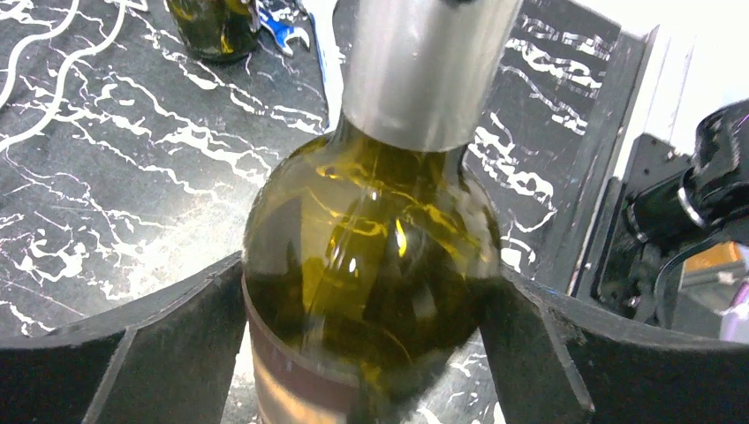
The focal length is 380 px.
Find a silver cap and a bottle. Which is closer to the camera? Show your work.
Silver cap: pixel (427, 48), depth ~ 6.8 cm
Bottle: pixel (216, 22), depth ~ 30.9 cm
Depths: 6.8 < 30.9
Closer to the camera: silver cap
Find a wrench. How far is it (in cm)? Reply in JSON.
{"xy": [334, 77], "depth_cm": 36.0}
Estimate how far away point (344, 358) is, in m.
0.100
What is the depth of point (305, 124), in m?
0.343
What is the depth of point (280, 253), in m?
0.100
